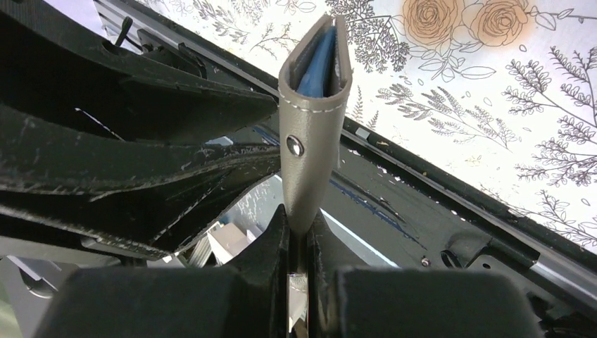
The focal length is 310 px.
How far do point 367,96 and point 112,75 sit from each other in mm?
203

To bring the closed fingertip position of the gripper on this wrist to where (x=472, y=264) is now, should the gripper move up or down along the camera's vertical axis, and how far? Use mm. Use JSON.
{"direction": "down", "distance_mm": 62}

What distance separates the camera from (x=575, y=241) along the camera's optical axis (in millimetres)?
207

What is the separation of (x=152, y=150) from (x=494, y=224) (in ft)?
0.84

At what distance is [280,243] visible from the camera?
0.09 m

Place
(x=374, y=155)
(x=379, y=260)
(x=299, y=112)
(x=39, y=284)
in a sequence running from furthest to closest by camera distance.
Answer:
(x=39, y=284) → (x=379, y=260) → (x=374, y=155) → (x=299, y=112)

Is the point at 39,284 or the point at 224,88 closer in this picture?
the point at 224,88

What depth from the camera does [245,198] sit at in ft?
1.96

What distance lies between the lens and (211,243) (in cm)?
71.9

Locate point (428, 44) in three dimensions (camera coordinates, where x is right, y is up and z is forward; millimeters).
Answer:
(88, 88, 209)

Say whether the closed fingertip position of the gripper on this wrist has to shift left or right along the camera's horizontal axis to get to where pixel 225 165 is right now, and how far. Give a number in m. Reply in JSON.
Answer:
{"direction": "left", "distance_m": 0.031}

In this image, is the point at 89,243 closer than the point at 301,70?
No

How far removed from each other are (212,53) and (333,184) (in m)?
0.24

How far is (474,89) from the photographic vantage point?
20.3 centimetres

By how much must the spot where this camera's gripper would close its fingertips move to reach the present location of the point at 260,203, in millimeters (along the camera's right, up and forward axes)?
(-73, -38, 405)

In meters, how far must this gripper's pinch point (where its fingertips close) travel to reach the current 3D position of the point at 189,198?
0.05

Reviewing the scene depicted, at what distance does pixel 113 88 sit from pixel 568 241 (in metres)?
0.29

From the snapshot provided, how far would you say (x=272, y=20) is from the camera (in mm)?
300

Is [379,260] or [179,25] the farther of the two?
[179,25]

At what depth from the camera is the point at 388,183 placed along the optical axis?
303 millimetres

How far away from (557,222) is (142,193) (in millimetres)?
259

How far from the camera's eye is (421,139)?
0.25 meters

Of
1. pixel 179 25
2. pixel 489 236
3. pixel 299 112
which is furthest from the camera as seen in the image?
pixel 179 25

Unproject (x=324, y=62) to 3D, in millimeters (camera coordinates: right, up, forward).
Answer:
(6, 31, 84)

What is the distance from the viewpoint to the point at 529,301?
0.25 m

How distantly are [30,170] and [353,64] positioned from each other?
0.776ft

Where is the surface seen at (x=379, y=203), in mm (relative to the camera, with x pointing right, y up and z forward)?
(84, -33, 327)
